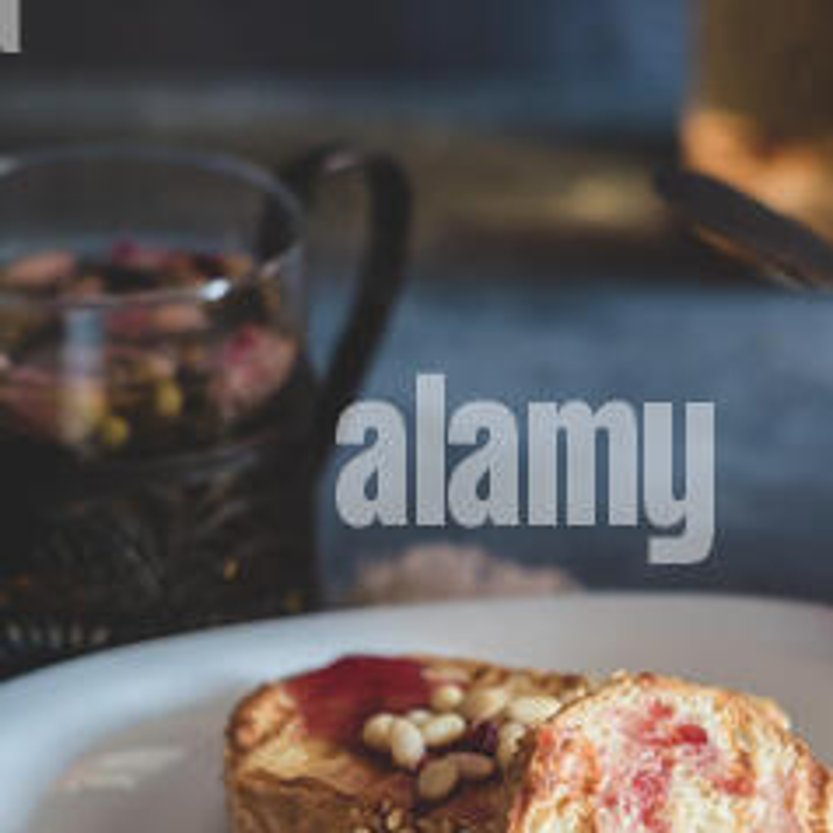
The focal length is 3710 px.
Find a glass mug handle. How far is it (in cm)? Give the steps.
Position in the image: (372, 267)
Opposite edges: (320, 460), (365, 152)
Apparent span = sqrt((365 - 320)**2 + (460 - 152)**2) = 311 px
Real span ~ 7.0 cm
Depth = focal length * real span / apparent span = 3710 * 7.0 / 311 = 83.5 cm
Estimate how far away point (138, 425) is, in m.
0.777
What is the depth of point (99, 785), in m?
0.723
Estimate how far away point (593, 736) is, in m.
0.669
